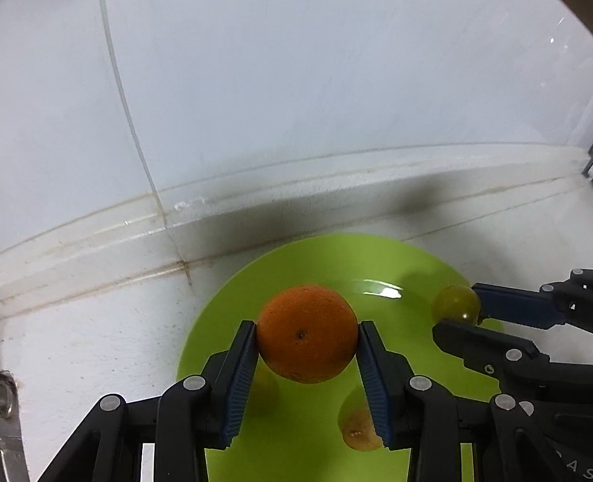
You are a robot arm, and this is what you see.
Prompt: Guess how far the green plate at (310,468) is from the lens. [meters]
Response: 0.127m

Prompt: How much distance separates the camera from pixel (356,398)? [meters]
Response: 0.154m

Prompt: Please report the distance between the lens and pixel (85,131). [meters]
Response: 0.120m

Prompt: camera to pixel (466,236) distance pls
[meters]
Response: 0.244m

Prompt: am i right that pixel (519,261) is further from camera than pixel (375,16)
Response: yes

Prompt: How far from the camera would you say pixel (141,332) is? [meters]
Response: 0.178m

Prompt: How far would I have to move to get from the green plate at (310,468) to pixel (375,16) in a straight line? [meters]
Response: 0.255m

